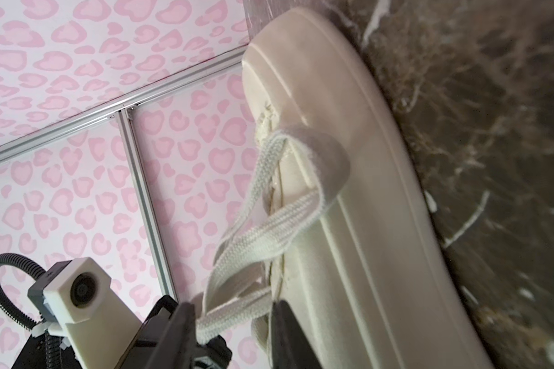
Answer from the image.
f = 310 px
<question>The shoe is on the left or the right of the end effector?</question>
<answer>right</answer>
<question>Along the gripper's forward direction, how far do the fingertips have left to the shoe, in millimeters? Just the number.</question>
<answer>26</answer>
